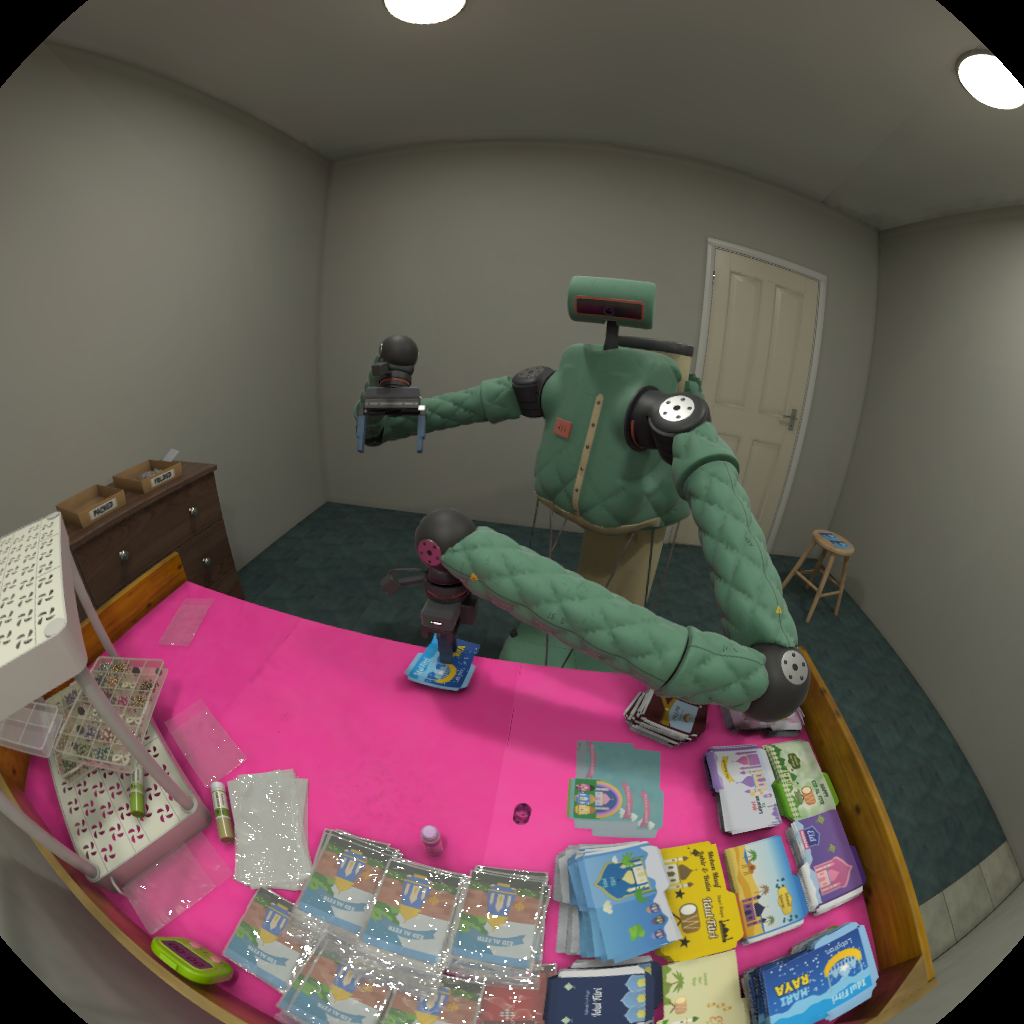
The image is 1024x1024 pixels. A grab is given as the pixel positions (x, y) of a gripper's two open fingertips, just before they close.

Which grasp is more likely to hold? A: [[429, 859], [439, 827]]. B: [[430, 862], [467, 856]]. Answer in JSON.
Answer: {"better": "A", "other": "misses"}

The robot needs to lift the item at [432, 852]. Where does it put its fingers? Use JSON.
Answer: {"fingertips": [[414, 845], [450, 839]]}

